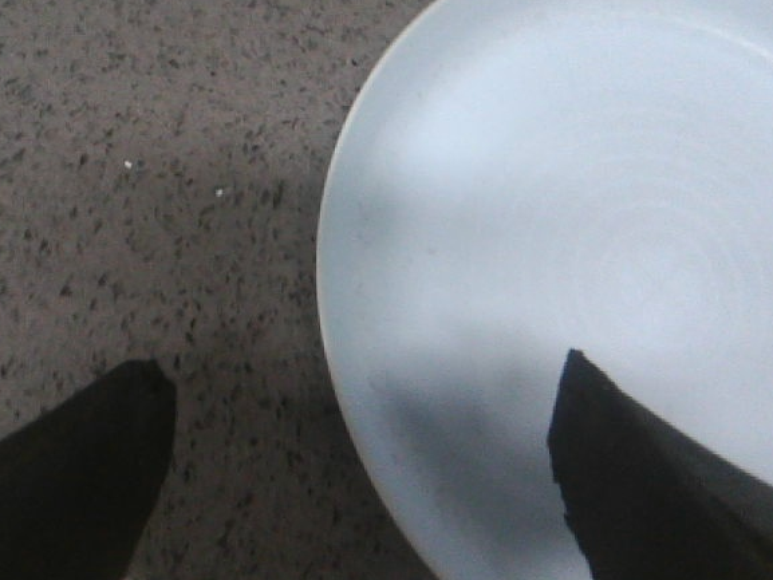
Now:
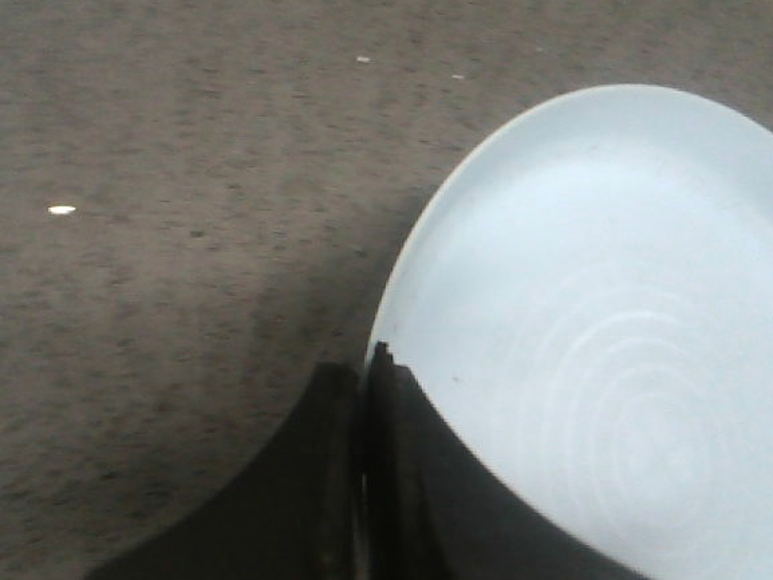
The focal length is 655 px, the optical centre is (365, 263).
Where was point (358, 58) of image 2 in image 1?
out of view
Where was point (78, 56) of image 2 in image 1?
out of view
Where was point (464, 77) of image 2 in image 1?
out of view
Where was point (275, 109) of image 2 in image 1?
out of view
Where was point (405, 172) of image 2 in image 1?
out of view
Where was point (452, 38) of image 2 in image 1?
out of view
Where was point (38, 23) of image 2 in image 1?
out of view
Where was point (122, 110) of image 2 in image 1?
out of view
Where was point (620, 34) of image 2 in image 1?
out of view
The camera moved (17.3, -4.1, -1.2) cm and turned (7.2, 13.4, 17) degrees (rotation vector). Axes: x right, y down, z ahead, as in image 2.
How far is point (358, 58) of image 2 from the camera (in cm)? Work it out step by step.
In image 1: out of view, so can't triangulate
Depth: about 30.1 cm
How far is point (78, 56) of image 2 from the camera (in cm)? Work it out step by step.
In image 1: out of view, so can't triangulate
Depth: about 27.0 cm
